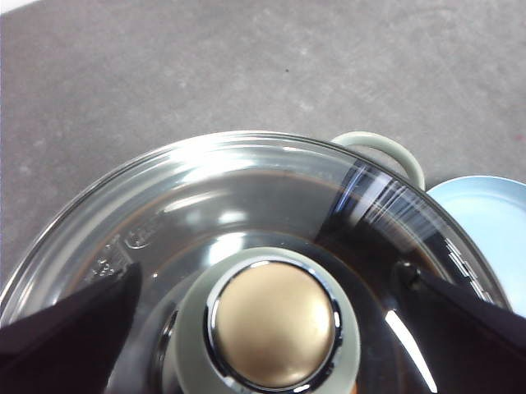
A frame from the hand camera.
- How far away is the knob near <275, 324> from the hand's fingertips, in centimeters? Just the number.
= 1.8
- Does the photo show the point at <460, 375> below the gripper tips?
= yes
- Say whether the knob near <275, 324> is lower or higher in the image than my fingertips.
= lower
